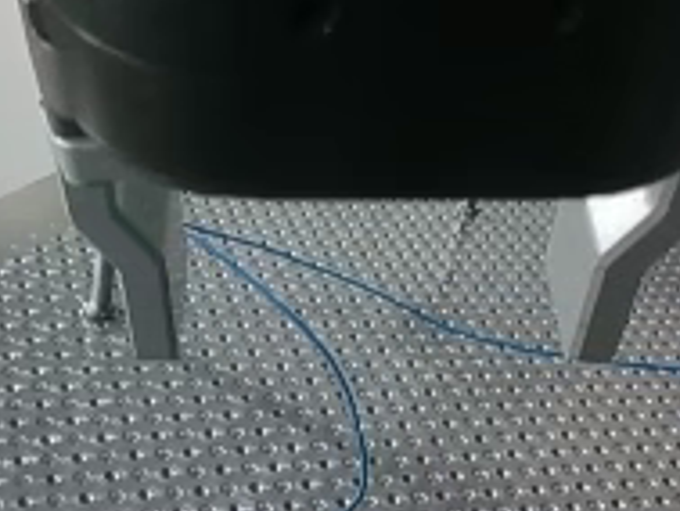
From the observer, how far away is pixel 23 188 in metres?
0.75

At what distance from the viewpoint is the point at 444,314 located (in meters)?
0.73

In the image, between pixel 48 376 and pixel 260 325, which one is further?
pixel 260 325

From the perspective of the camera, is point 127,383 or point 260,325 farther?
point 260,325

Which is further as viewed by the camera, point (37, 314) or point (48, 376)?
point (37, 314)

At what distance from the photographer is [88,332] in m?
0.62

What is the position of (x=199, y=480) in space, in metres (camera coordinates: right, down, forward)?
(-0.070, 0.112, 0.541)

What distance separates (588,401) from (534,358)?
4.6 cm

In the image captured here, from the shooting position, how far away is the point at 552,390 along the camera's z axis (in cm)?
67.7

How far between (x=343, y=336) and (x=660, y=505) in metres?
0.21

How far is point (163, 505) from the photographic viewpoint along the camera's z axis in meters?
0.52

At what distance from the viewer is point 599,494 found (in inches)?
23.62

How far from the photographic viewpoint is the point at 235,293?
2.289 feet

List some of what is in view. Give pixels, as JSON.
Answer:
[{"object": "blue cable", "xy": [361, 444]}]

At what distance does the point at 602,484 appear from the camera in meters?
0.61

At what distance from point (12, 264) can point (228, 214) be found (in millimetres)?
172

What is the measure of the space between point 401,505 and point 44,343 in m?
0.22

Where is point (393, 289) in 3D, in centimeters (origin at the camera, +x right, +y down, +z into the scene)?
(3.7, 2.3, 74.3)
